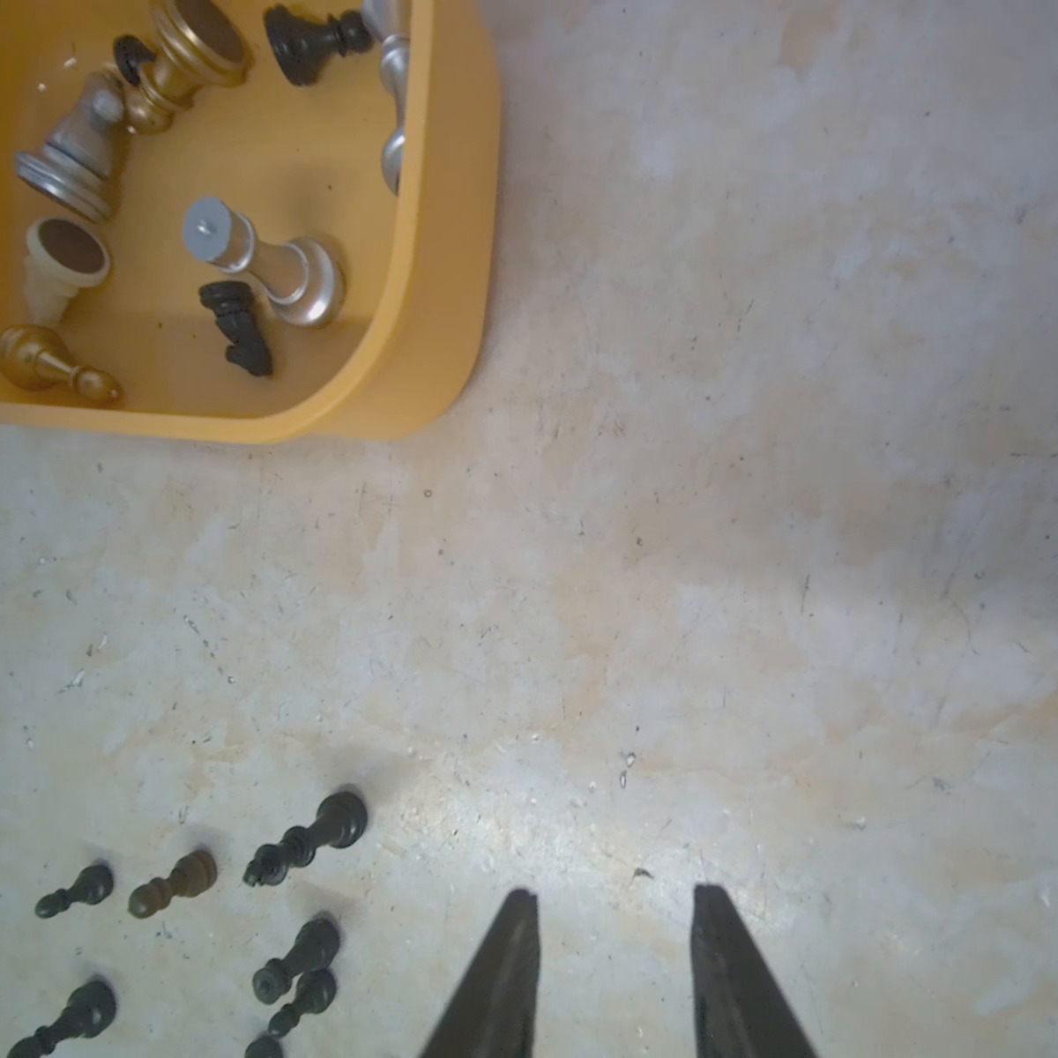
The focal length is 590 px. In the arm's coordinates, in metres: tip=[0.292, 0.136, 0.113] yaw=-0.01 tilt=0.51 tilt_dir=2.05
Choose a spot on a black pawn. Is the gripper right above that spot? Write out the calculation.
Black pawn: at (313, 953)
Where the gripper would land: (702, 714)
Error right in the picture ≈ -0.143 m
Error up in the picture ≈ -0.092 m
Picture right, in the arm's axes = (cos(yaw), sin(yaw)) = (cos(-0.01), sin(-0.01)) = (1.000, -0.010)
Picture up, in the arm's axes = (-sin(yaw), cos(yaw)) = (0.010, 1.000)
Move = error right × picture right + error up × picture up = -0.143 × (1.000, -0.010) + (-0.092) × (0.010, 1.000) = (-0.144, -0.091) m
Target = tip + move = (0.292, 0.136) + (-0.144, -0.091) = (0.148, 0.045) m
Length of the move = √((-0.144)² + (-0.091)²) = 0.170 m
Lined up (within 0.02 m)? 0.170 ≥ 0.02, so no
